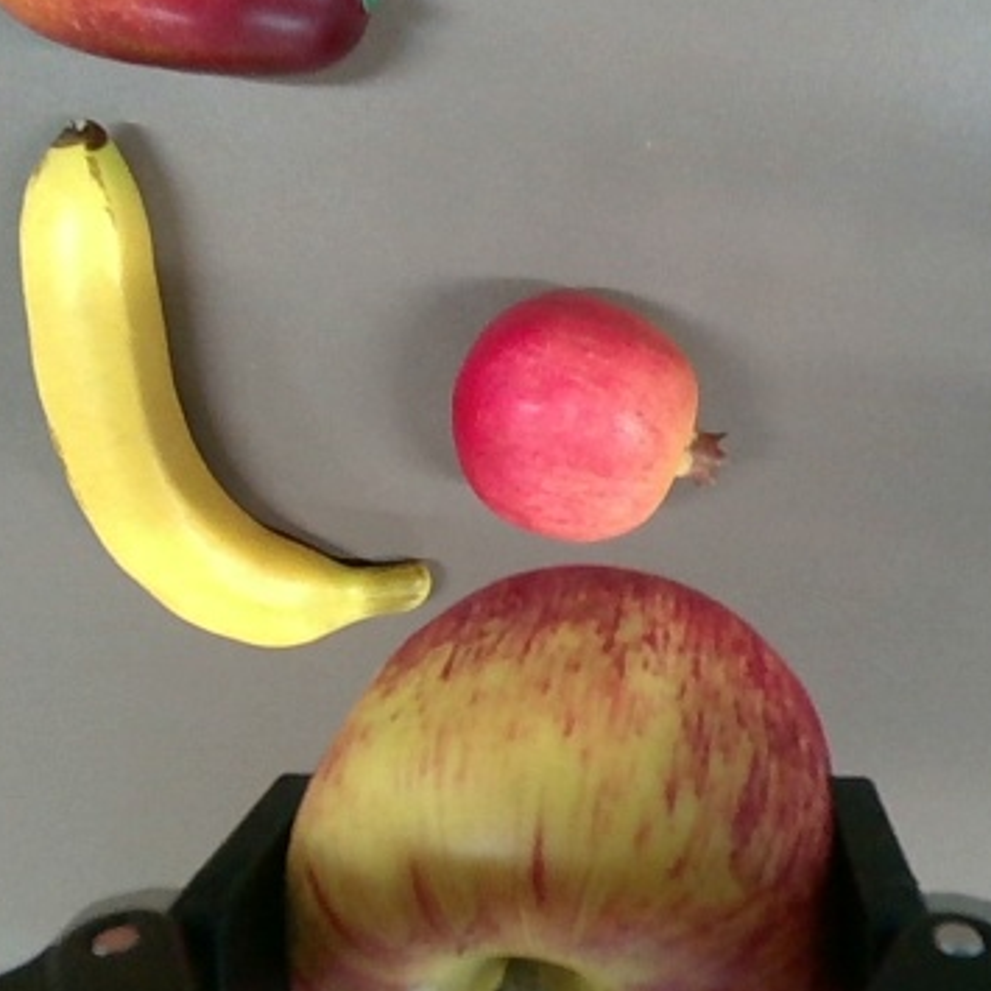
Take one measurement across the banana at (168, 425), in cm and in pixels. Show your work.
Actual size ≈ 16.6 cm
Opposite edges: (20, 225), (323, 635)
Size in the image = √((323 − 20)² + (635 − 225)²) = 510 px
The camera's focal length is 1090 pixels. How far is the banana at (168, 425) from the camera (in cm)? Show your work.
Depth = focal length × actual size / size in the image = 1090 × 16.6 / 510 = 35.5 cm
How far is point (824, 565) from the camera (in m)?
0.415
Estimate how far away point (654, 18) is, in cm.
34.5
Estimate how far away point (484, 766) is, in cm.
12.0
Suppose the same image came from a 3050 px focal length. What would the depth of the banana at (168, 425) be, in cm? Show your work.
Depth = focal length × actual size / size in the image = 3050 × 16.6 / 510 = 99.3 cm
